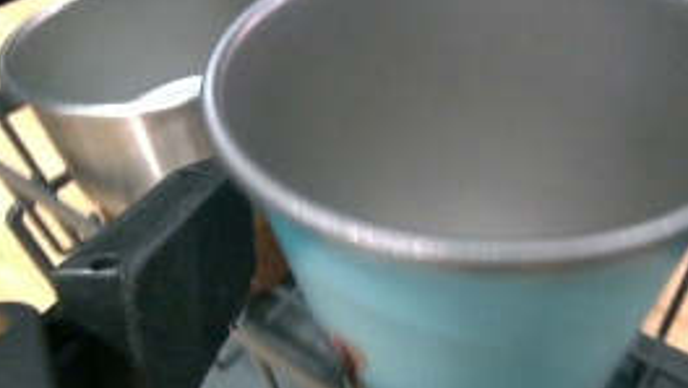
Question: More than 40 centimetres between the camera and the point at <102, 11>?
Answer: no

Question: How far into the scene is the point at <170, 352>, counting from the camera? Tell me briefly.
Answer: I'd estimate 7.1 centimetres.

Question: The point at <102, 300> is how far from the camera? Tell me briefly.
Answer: I'd estimate 6.4 centimetres.

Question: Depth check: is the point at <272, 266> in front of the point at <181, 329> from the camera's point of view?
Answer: no

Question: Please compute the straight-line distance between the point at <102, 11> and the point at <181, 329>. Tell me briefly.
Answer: About 14.3 centimetres, straight-line.

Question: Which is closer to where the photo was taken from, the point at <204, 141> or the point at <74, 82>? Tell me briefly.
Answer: Pretty sure it's the point at <204, 141>.

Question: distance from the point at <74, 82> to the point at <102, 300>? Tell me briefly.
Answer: It's about 13.7 centimetres.

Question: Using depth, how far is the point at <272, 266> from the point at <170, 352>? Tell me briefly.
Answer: Around 12.7 centimetres, point to point.

